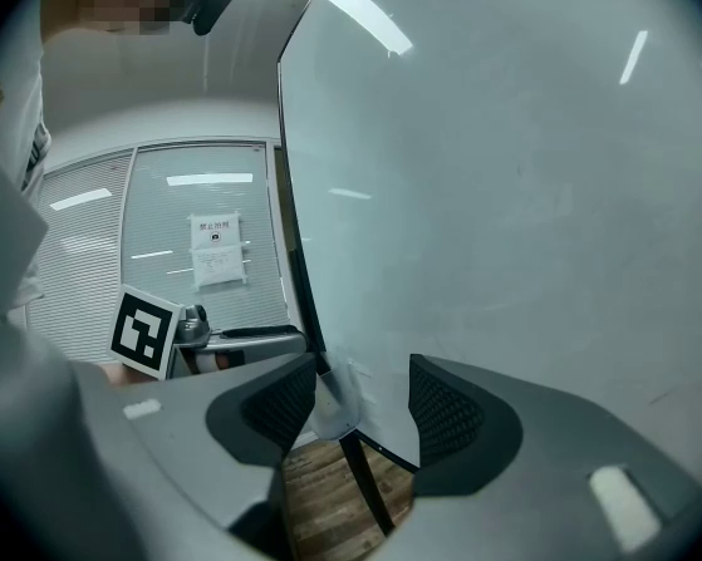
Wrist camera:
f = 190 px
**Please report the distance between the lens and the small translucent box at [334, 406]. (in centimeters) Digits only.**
20.6

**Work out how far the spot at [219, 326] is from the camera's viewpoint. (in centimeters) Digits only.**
103.4

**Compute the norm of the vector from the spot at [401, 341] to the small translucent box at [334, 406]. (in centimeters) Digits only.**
12.3

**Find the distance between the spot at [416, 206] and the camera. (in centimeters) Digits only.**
12.3

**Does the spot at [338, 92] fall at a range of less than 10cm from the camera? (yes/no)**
no

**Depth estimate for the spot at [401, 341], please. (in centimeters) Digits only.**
16.0

